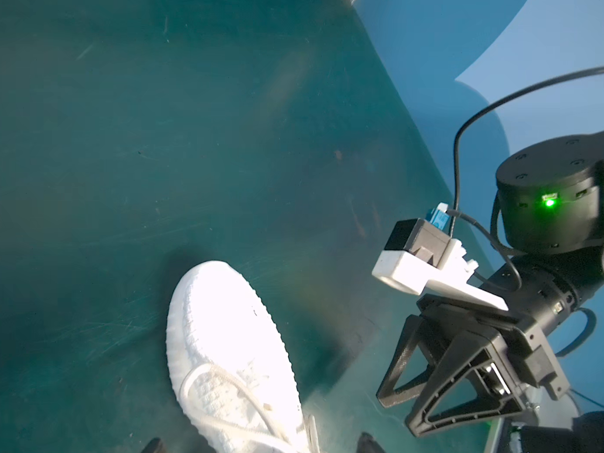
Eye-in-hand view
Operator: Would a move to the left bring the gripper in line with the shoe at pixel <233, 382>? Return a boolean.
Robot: True
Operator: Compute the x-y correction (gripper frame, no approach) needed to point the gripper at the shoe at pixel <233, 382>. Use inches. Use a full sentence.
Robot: Aligning the claw with the shoe at pixel <233, 382> in the end effector's frame takes 0.7 in left and 2.4 in down.
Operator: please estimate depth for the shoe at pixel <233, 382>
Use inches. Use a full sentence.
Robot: The picture puts the shoe at pixel <233, 382> at a depth of 7.7 in.
